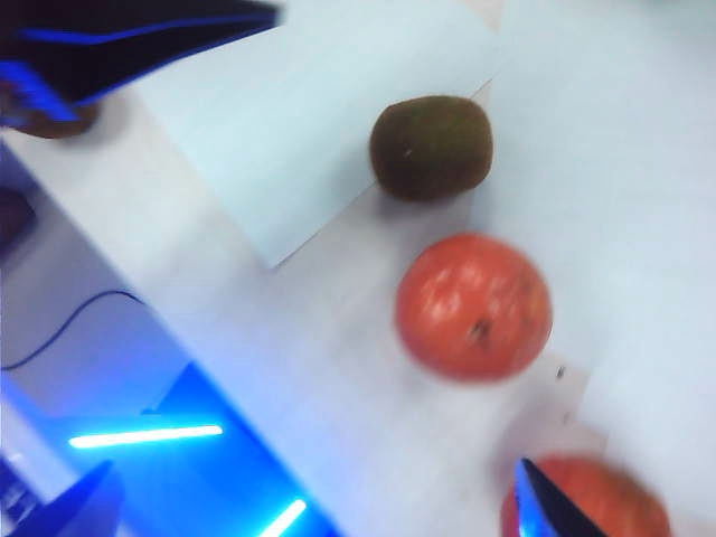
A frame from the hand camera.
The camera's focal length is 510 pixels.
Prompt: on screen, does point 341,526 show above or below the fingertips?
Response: below

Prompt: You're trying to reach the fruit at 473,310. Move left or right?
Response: right

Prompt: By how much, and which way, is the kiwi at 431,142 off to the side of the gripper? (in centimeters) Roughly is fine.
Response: right 4 centimeters

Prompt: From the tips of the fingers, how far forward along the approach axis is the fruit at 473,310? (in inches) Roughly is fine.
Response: about 5 inches

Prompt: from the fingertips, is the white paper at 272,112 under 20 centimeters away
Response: no

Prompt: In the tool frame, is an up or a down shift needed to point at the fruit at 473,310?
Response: down

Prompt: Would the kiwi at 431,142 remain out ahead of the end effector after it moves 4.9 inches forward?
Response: yes

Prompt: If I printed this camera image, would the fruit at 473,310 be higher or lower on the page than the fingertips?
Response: higher

